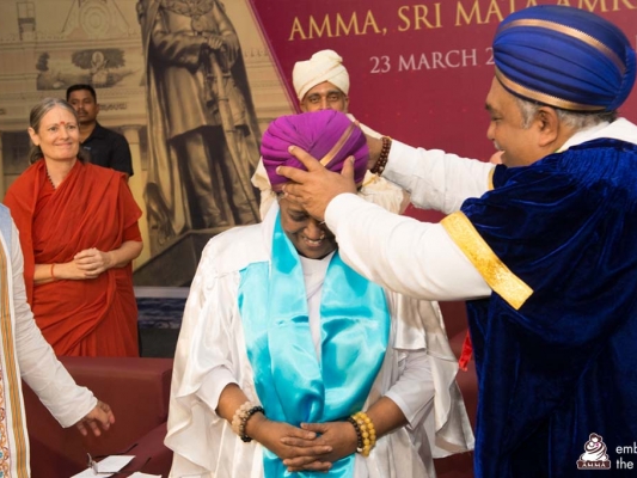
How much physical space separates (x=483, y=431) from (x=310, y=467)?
47cm

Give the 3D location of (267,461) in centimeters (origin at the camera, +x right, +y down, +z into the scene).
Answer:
(-12, 51, 210)

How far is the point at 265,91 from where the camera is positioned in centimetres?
657

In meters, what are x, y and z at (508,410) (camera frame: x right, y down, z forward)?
(0.35, 0.32, 1.71)

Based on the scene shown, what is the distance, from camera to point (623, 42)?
171 cm

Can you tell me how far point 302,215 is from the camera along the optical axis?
2.13m

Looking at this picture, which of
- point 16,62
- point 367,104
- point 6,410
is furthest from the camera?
point 16,62

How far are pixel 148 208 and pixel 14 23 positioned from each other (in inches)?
73.5

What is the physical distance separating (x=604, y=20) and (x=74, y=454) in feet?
8.07

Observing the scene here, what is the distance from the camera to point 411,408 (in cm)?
212

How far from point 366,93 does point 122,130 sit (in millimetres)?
2062

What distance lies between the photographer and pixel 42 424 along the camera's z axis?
11.0 ft

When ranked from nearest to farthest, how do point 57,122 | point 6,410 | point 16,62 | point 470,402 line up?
1. point 6,410
2. point 470,402
3. point 57,122
4. point 16,62

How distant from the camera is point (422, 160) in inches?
93.2

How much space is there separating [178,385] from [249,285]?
30cm

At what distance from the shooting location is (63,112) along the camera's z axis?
4295 mm

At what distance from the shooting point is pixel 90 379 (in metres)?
3.36

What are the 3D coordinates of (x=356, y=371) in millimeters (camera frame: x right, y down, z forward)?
(87, 300, 2089)

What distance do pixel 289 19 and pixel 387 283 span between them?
4.85m

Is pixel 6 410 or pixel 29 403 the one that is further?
pixel 29 403

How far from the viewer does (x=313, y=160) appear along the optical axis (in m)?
1.90

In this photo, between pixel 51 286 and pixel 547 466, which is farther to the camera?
pixel 51 286
